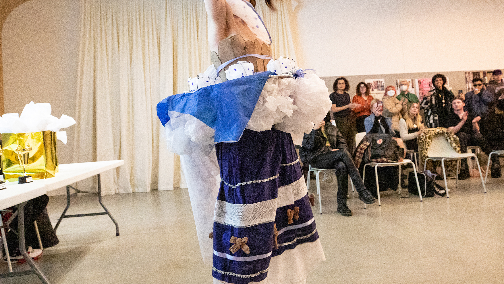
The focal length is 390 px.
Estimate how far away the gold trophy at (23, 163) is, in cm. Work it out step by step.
Opposite edges: (18, 145), (20, 183)
Real span: about 18.9 cm
Apparent span = sqrt((20 - 18)^2 + (183 - 145)^2) = 38 px
Distance = focal length * real span / apparent span = 390 * 18.9 / 38 = 194.0 cm
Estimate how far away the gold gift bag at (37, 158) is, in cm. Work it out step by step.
Opposite edges: (3, 155), (57, 155)
Real span: about 27.2 cm
Apparent span = 57 - 3 = 54 px
Distance = focal length * real span / apparent span = 390 * 27.2 / 54 = 196.4 cm
